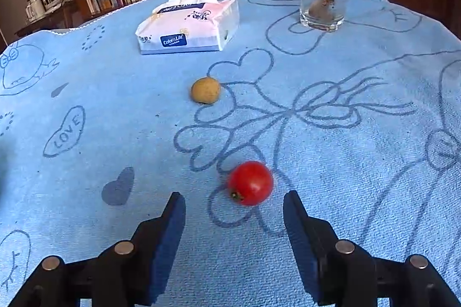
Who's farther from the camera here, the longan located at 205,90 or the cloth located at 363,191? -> the longan
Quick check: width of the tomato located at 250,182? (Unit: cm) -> approximately 2.9 centimeters
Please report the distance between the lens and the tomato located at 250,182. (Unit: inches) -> approximately 6.1 inches
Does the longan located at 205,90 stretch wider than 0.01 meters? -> yes
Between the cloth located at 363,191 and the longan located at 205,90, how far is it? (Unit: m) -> approximately 0.160 meters
